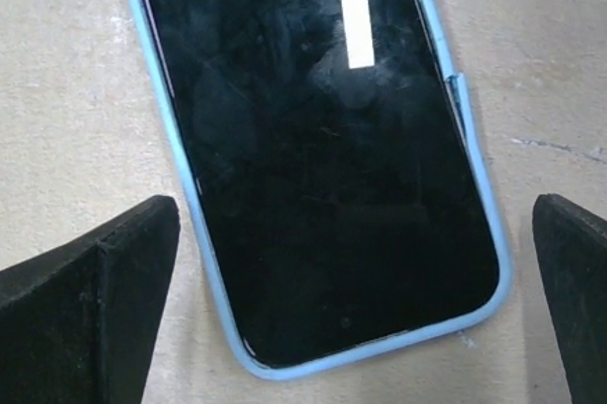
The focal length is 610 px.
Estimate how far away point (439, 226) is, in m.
0.162
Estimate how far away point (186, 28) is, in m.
0.166
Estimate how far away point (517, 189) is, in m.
0.165
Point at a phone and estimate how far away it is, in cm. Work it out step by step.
Position in the image: (311, 89)
Edges: (162, 113), (442, 34)
Size in the image = √((442 - 162)² + (113 - 34)²) = 291 px
Real size ≈ 8.0 cm
Distance = focal length × real size / size in the image = 610 × 8.0 / 291 = 16.8 cm
